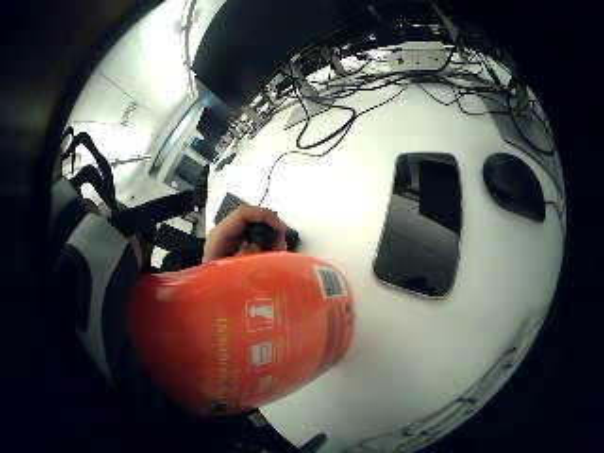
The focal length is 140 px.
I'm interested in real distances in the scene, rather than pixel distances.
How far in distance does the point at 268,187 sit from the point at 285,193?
0.06 meters

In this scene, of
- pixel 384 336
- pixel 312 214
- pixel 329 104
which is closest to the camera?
pixel 384 336

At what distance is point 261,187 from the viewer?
293 millimetres

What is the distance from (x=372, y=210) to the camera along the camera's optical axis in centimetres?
13.8

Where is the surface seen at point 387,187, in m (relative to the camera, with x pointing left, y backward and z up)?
(-0.085, -0.136, 0.032)

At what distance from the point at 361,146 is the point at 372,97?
0.15 metres

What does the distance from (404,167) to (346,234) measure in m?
0.09

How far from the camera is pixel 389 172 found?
141 mm

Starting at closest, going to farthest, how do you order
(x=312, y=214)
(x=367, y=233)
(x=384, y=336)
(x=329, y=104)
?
(x=384, y=336)
(x=367, y=233)
(x=312, y=214)
(x=329, y=104)

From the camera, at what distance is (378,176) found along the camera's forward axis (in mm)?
149

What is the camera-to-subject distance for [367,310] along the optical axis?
10.2 cm

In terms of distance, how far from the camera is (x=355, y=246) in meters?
0.13

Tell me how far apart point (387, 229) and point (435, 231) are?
0.04 m

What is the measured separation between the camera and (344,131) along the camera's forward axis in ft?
0.69

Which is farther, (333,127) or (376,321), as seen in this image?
(333,127)

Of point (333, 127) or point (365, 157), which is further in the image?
point (333, 127)

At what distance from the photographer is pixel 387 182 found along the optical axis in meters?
0.14

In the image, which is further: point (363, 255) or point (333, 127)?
point (333, 127)

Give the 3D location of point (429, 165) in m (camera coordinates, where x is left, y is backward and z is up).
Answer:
(-0.120, -0.105, 0.052)

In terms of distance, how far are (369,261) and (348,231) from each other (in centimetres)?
3.8

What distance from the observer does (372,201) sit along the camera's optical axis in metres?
0.14

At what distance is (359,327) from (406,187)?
13.3 cm

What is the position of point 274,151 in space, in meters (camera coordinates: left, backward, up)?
(0.079, -0.330, 0.165)
